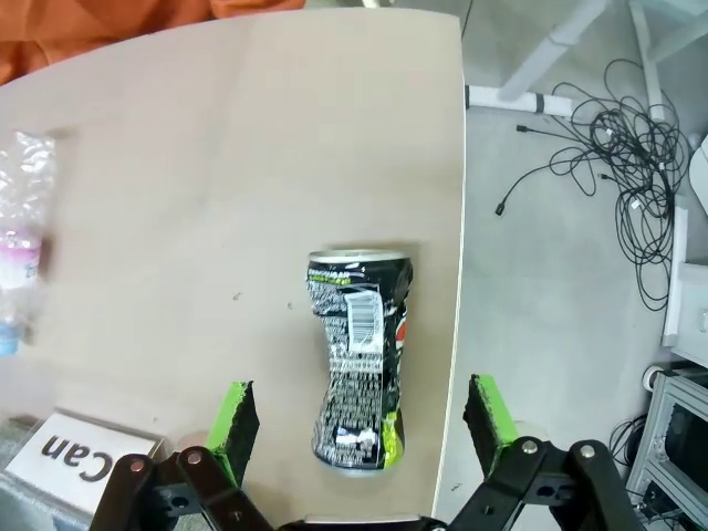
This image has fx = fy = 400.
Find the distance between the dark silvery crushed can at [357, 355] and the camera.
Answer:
about 0.187 metres
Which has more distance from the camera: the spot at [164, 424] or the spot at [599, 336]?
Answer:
the spot at [599, 336]
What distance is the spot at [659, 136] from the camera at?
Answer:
about 0.993 metres
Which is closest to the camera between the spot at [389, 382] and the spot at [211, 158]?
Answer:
the spot at [389, 382]
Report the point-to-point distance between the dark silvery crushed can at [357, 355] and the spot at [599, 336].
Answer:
about 1.173 metres
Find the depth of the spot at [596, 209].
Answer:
about 1.034 metres
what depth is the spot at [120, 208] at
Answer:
about 0.233 metres
